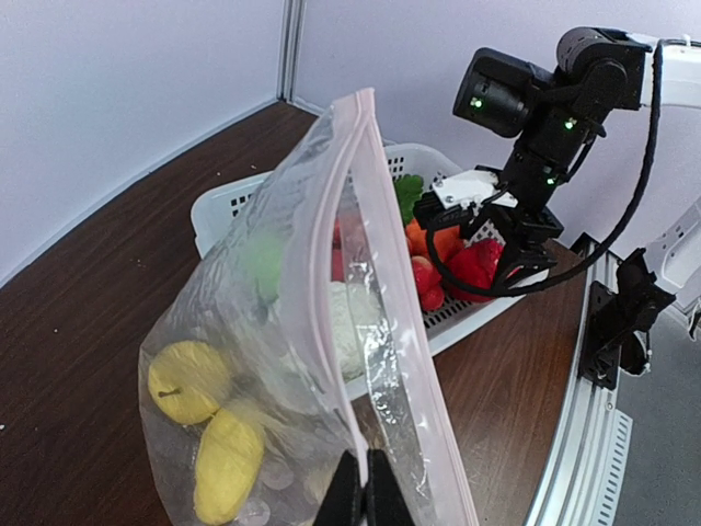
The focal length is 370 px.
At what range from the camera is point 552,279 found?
321 millimetres

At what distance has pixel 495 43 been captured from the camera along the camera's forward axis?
497mm

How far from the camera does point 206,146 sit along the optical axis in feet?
1.93

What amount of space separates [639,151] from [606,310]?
283mm

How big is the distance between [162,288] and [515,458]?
0.46m

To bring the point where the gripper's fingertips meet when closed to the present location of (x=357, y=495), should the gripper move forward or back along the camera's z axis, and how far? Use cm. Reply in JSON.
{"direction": "back", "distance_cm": 2.3}

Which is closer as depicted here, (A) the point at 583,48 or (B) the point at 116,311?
(A) the point at 583,48

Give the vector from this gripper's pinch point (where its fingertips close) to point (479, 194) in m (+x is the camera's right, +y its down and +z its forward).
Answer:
(0.108, -0.126, 0.230)

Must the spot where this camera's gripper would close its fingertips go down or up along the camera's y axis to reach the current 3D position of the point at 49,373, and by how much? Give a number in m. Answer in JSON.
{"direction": "down", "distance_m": 0.060}

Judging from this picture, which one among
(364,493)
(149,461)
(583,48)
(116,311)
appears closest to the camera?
(364,493)

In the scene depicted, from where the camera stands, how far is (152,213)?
47.4 cm

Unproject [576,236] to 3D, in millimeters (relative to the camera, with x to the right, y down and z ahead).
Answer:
(427, -74, 641)

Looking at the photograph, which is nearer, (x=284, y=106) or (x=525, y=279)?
(x=525, y=279)

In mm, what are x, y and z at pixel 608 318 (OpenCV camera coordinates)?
(362, 65, 452)

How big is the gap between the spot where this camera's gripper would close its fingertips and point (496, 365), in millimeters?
376

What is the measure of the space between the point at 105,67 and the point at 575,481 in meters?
0.81

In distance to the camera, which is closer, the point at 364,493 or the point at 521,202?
the point at 364,493

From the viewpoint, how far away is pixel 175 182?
51.9cm

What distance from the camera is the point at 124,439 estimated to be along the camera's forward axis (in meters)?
0.29

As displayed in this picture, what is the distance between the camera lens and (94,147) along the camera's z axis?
1.408 ft

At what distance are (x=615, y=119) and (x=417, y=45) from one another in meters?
0.36

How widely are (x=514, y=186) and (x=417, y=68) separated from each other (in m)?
0.40

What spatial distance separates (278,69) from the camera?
0.70m

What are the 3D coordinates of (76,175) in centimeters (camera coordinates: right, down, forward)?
(-42.2, -14.5, 42.2)

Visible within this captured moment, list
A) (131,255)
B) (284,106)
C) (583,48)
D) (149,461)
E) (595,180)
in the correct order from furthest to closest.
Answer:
(284,106)
(595,180)
(131,255)
(149,461)
(583,48)

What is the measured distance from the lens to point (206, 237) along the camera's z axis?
1.093ft

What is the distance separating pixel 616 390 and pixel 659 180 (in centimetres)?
36.8
